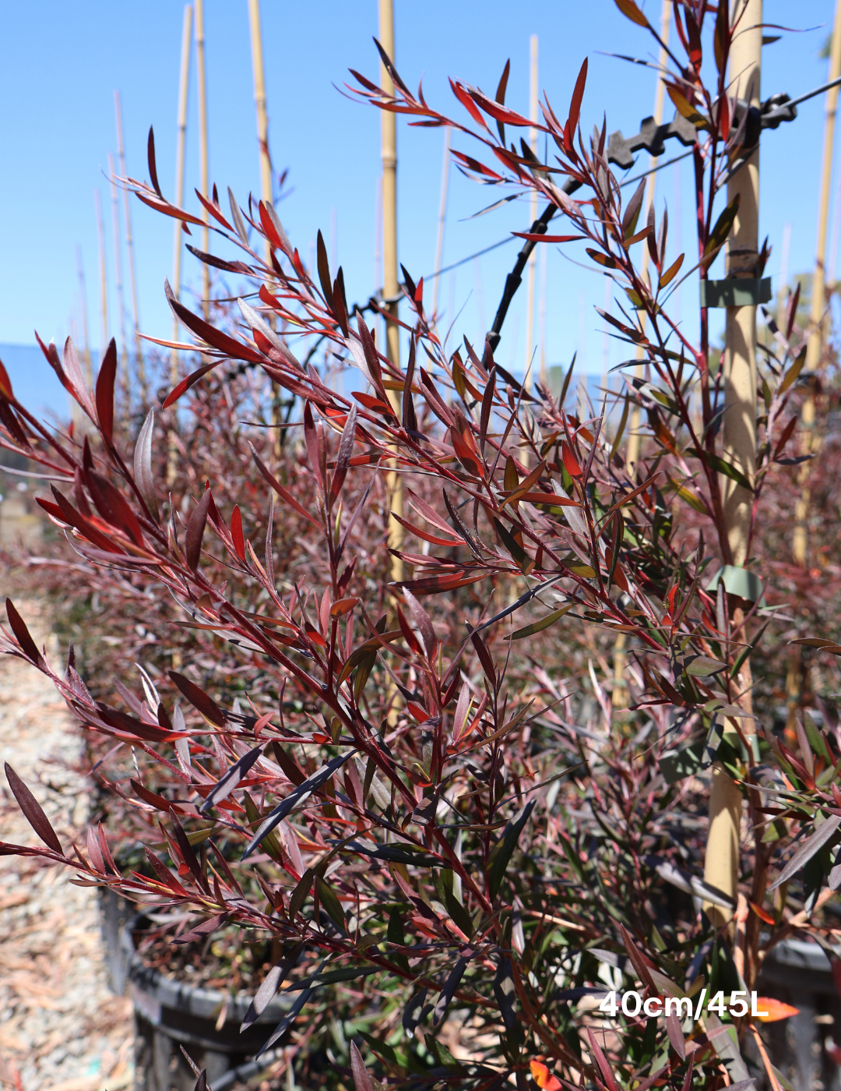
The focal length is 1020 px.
**Question:** Can you tell how much farther the camera is from the spot at pixel column 837, row 578 than from the burgundy leaf near column 106, row 390?
**Answer:** 1.48m.

**Question:** What is the depth value of the black plastic pot near column 114, row 936?
**Answer:** 2.08m.

**Question:** How far does the spot at pixel column 719, row 113 lie from the point of view of this shot?
**Answer:** 0.80m.

**Question:** Tell me the distance between the camera and the spot at pixel column 814, row 513.
**Answer:** 2.20m.

**Question:** What's the camera depth reading for the spot at pixel column 22, row 915?
**Answer:** 2.45m.

**Question:** Based on this photo, what's the distance between the spot at pixel column 814, row 513 and the burgundy leaf near column 106, row 390?
**Answer:** 1.91m.

